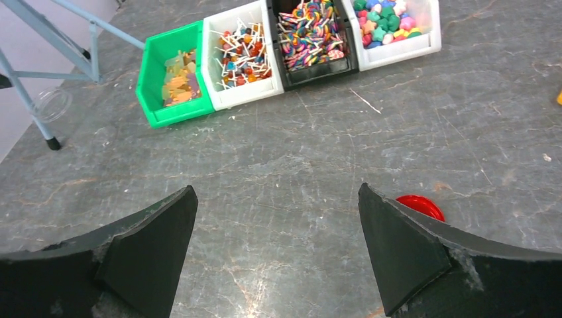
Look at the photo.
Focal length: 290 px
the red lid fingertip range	0.259 metres
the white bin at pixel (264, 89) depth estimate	0.464 metres
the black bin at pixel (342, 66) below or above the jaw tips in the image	Above
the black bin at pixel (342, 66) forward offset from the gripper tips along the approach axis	0.309 metres
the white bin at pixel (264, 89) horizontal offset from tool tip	Left 0.024 metres
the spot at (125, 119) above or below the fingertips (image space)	Above
